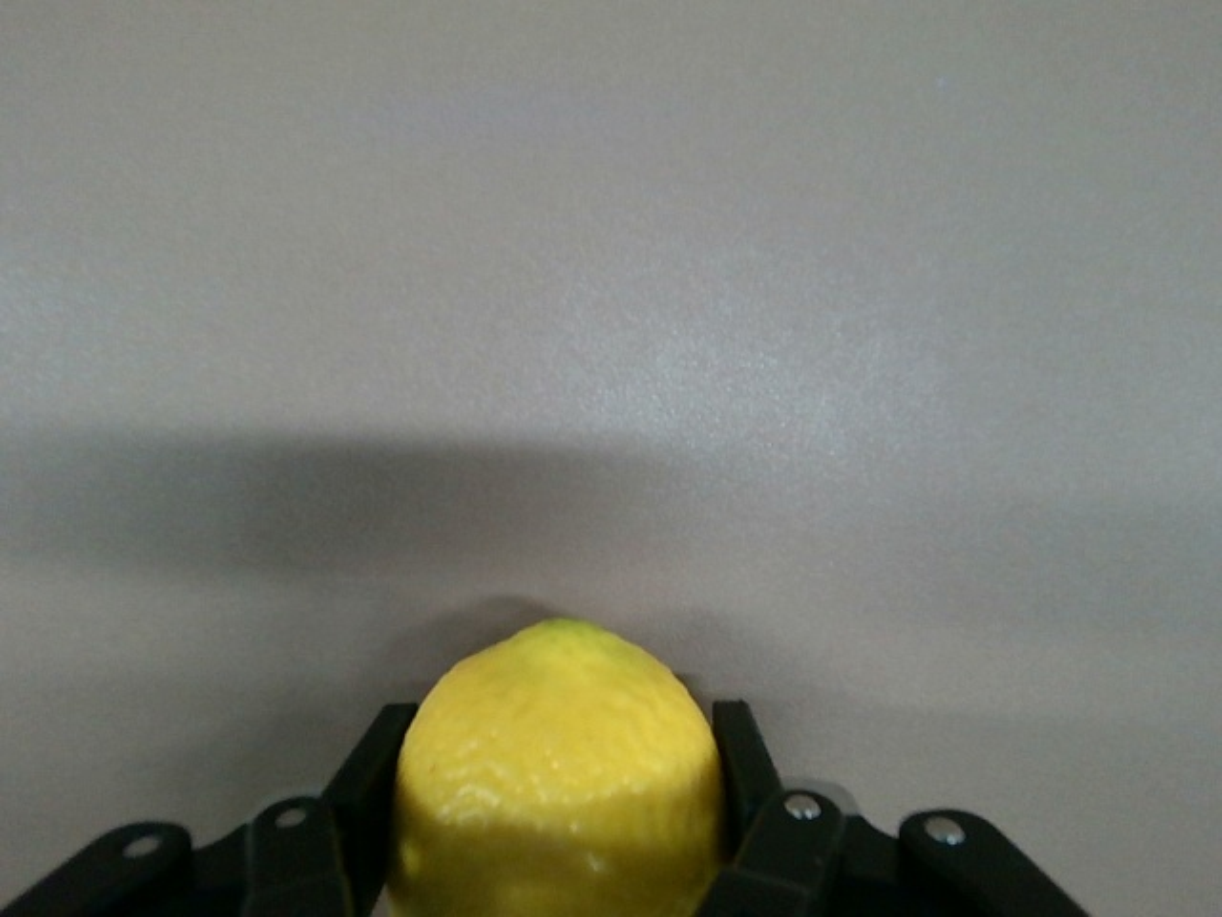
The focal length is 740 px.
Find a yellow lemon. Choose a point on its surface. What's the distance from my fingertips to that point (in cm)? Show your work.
Where the fingertips would meet: pixel (567, 730), depth ~ 16.4 cm
Yellow lemon: pixel (554, 774), depth ~ 11.5 cm
Forward = object depth - fingertip depth = 11.5 - 16.4 = -4.9 cm
Right of the fingertips ~ 0.1 cm
Down from the fingertips ~ -1.1 cm
Total distance = sqrt(forward**2 + right**2 + down**2) = sqrt((-4.9)**2 + 0.1**2 + (-1.1)**2) = 5.0 cm
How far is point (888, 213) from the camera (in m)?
0.169
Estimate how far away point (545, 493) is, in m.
0.166
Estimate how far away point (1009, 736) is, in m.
0.175
